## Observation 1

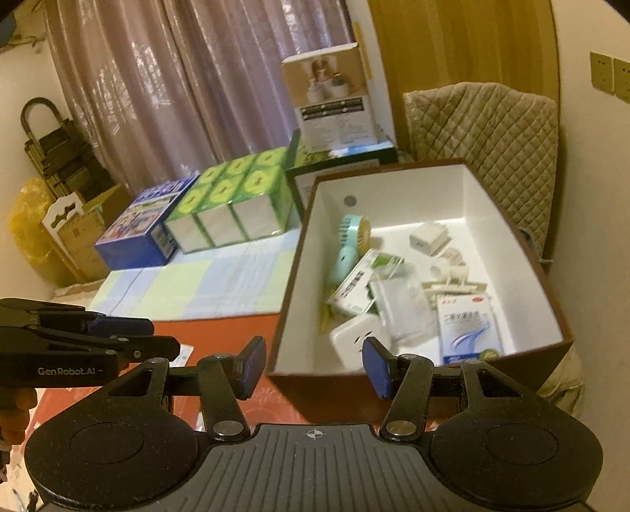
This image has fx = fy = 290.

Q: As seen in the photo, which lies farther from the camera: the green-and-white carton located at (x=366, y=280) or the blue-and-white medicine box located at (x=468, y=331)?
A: The green-and-white carton, I'd say.
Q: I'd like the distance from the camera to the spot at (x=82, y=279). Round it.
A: I'd say 1.26 meters.
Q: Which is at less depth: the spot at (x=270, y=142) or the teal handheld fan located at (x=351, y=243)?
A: The teal handheld fan located at (x=351, y=243).
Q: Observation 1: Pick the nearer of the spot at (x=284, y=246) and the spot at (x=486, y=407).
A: Looks like the spot at (x=486, y=407).
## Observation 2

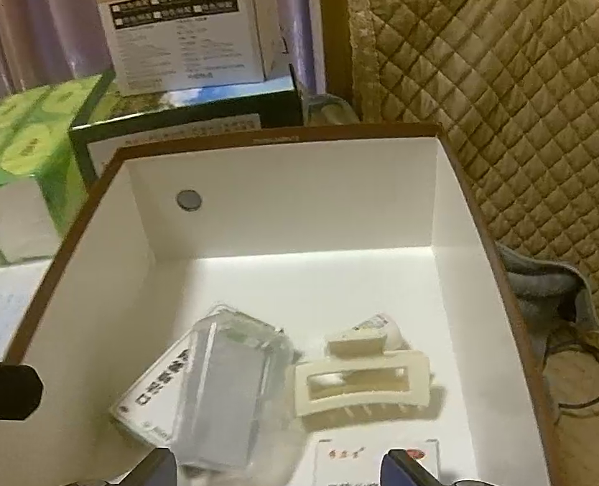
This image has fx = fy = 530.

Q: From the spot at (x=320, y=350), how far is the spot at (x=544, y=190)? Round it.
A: Close to 0.43 meters.
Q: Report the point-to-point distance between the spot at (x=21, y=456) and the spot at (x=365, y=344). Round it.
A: 0.20 meters
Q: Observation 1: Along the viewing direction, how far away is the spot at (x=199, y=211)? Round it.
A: It's about 0.54 meters away.
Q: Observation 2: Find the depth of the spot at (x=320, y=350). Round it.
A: Roughly 0.37 meters.
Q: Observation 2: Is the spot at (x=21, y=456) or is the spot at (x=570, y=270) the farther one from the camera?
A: The spot at (x=570, y=270), I'd say.
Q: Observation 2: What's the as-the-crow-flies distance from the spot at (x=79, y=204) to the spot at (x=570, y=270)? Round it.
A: Roughly 0.61 meters in a straight line.
